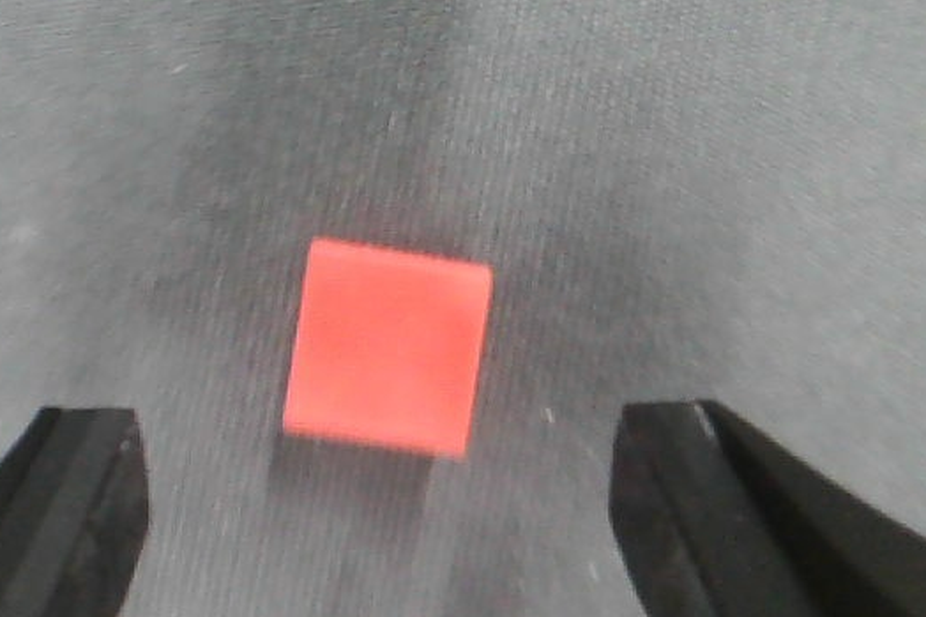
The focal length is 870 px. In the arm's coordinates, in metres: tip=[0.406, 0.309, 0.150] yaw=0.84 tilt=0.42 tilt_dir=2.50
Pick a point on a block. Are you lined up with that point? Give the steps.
Block: at (387, 345)
Spot straight below the gripper: (374, 396)
Offset right in the picture ~ 0.003 m
Offset up in the picture ~ 0.009 m
Picture right, in the arm's axes = (cos(yaw), sin(yaw)) = (cos(0.84), sin(0.84)) = (0.667, 0.745)
Picture up, in the arm's axes = (-sin(yaw), cos(yaw)) = (-0.745, 0.667)
Move = offset right * picture right + offset up * picture up = 0.003 * (0.667, 0.745) + 0.009 * (-0.745, 0.667) = (-0.005, 0.008) m
Target = tip + move = (0.406, 0.309) + (-0.005, 0.008) = (0.401, 0.317) m
Length of the move = sqrt((-0.005)**2 + 0.008**2) = 0.009 m
Lined up (within 0.02 m)? 0.009 < 0.02, so yes
